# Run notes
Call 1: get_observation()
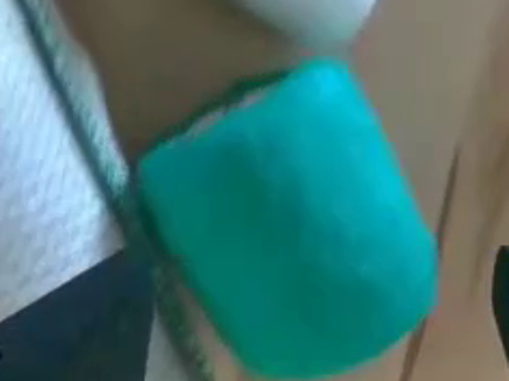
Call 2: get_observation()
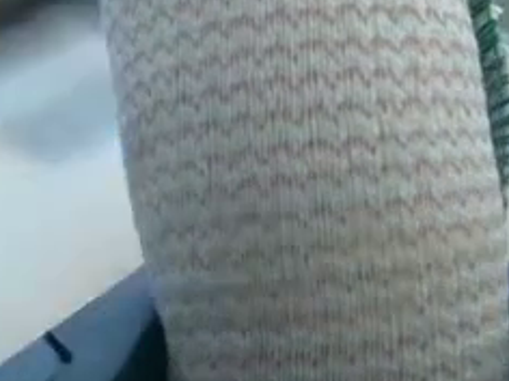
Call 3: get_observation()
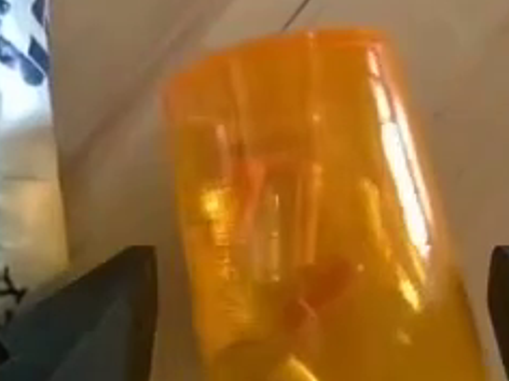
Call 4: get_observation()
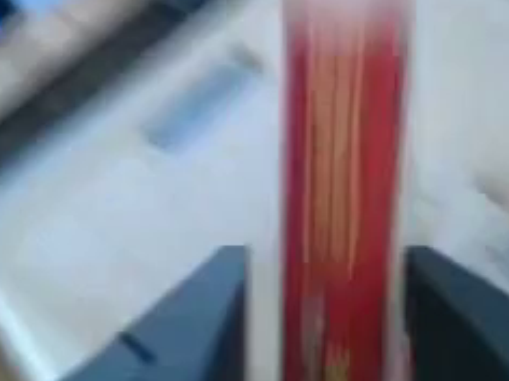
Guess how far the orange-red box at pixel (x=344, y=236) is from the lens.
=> 3.6 in.
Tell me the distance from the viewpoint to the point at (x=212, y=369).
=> 2.7 in.
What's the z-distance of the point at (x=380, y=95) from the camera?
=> 3.4 in.
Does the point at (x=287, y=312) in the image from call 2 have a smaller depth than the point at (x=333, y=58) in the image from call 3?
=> Yep.
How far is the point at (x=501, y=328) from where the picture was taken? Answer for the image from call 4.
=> 3.0 in.
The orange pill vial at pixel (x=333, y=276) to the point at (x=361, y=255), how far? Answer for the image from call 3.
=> 0.2 in.
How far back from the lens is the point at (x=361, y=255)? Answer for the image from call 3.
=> 3.6 in.
